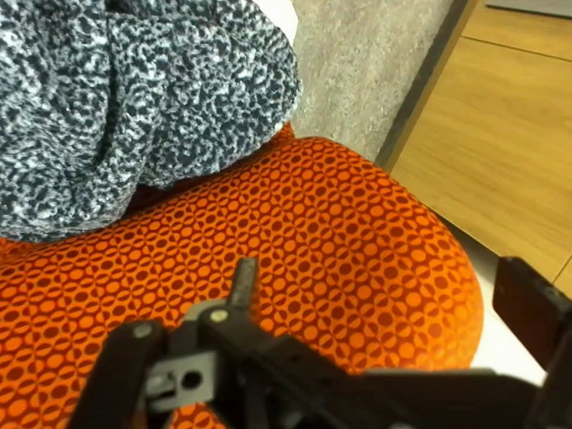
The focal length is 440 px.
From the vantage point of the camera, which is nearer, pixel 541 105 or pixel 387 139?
pixel 541 105

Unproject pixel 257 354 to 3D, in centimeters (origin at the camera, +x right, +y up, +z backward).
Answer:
(-0.6, -3.0, -9.2)

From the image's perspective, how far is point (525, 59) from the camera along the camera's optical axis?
1.074 metres

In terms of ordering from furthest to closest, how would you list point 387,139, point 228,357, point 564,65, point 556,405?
1. point 387,139
2. point 564,65
3. point 228,357
4. point 556,405

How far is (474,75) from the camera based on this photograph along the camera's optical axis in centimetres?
118.1

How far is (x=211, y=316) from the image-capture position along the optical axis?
0.114m

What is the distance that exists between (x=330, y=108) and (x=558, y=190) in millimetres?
610

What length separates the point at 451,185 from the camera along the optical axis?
121.4 centimetres

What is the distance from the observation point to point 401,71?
129.1 centimetres

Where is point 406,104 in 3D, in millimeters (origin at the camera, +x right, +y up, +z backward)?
(375, 344, -1364)

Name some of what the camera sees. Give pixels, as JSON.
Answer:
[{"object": "fleece", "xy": [56, 120]}, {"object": "backrest", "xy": [295, 238]}]

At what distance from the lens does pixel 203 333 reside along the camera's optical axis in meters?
0.111

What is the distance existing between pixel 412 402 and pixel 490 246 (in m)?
1.135

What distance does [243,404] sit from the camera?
0.102m

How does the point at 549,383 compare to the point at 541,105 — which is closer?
the point at 549,383

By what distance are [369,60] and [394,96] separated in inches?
6.07

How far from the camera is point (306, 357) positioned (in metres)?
0.091

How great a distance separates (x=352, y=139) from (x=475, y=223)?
43.5 cm
